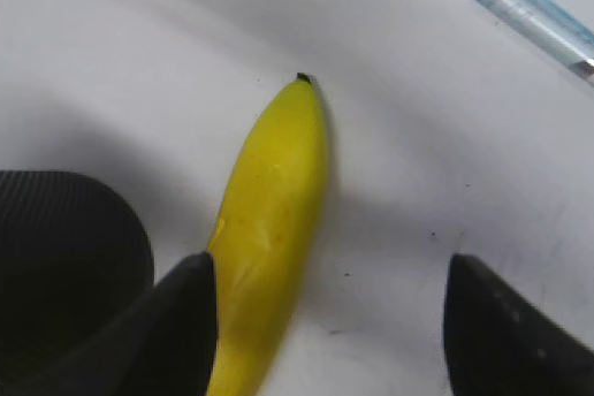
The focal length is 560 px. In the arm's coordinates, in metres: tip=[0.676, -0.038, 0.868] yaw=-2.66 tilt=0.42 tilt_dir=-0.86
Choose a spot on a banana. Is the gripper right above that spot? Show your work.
Banana: at (275, 199)
Spot straight below the gripper: (350, 249)
Error right in the picture ≈ -0.023 m
Error up in the picture ≈ 0.020 m
Picture right, in the arm's axes = (cos(yaw), sin(yaw)) = (cos(-2.66), sin(-2.66)) = (-0.886, -0.463)
Picture up, in the arm's axes = (-sin(yaw), cos(yaw)) = (0.463, -0.886)
Move = error right × picture right + error up × picture up = -0.023 × (-0.886, -0.463) + 0.020 × (0.463, -0.886) = (0.030, -0.007) m
Goal = tip + move = (0.676, -0.038) + (0.030, -0.007) = (0.706, -0.045) m
Distance to move = √(0.030² + (-0.007)²) = 0.031 m
Lined up (within 0.02 m)? 0.031 ≥ 0.02, so no
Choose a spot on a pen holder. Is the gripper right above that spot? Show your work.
Pen holder: at (40, 258)
Spot straight below the gripper: (350, 249)
Error right in the picture ≈ -0.073 m
Error up in the picture ≈ 0.008 m
Picture right, in the arm's axes = (cos(yaw), sin(yaw)) = (cos(-2.66), sin(-2.66)) = (-0.886, -0.463)
Picture up, in the arm's axes = (-sin(yaw), cos(yaw)) = (0.463, -0.886)
Move = error right × picture right + error up × picture up = -0.073 × (-0.886, -0.463) + 0.008 × (0.463, -0.886) = (0.068, 0.027) m
Goal = tip + move = (0.676, -0.038) + (0.068, 0.027) = (0.744, -0.011) m
Distance to move = √(0.068² + 0.027²) = 0.073 m
Lined up (within 0.02 m)? 0.073 ≥ 0.02, so no
